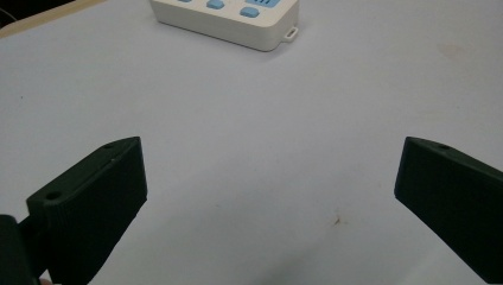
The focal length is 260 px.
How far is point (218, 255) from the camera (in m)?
0.155
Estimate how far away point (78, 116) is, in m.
0.233
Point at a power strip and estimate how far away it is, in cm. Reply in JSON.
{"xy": [254, 23], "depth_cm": 24.0}
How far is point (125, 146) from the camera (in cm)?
8.1
